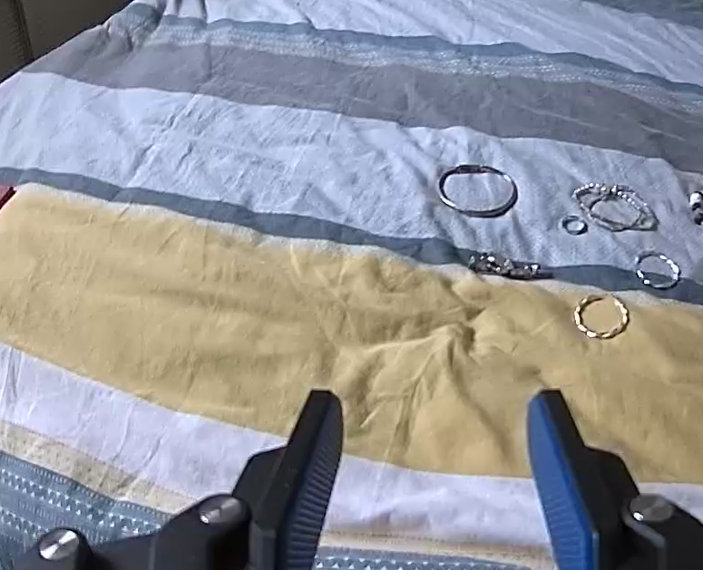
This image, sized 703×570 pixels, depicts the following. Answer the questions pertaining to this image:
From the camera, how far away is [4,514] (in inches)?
10.85

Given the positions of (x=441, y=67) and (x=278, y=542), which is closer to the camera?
(x=278, y=542)

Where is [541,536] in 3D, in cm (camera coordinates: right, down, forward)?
(9.7, 13.7, 26.4)

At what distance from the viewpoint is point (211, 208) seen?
46.6 cm

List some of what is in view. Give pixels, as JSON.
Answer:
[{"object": "silver bangle", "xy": [478, 190]}, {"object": "silver chain", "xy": [510, 267]}, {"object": "beaded bracelet", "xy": [614, 208]}, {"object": "gold twisted ring", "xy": [600, 317]}]

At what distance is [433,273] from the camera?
41.5cm

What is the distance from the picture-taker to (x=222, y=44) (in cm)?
73.1

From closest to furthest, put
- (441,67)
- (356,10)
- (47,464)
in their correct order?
1. (47,464)
2. (441,67)
3. (356,10)

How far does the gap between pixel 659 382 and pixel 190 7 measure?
2.986 feet

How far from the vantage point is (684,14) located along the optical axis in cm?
93.2

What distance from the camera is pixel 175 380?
350 mm

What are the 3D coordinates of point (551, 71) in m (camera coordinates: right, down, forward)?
(0.256, -0.280, 0.655)

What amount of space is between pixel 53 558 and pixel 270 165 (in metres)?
0.472

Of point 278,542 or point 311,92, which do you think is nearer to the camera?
point 278,542

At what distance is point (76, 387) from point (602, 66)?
73.2 cm

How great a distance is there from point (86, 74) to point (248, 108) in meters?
0.275

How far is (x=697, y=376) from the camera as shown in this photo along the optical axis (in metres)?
0.326

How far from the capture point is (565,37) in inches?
29.45
